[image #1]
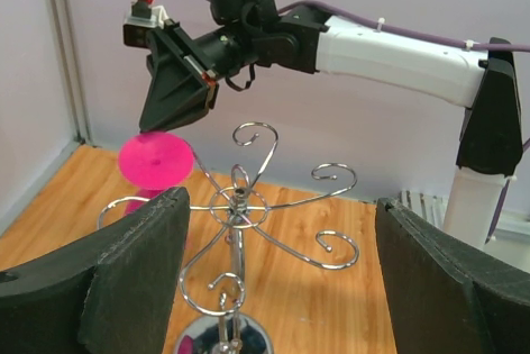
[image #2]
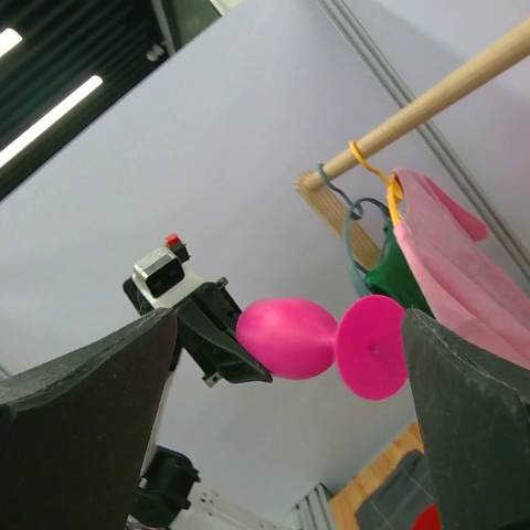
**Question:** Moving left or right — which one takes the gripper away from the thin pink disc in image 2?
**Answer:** Left.

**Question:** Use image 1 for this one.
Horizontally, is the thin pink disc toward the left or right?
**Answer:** Left.

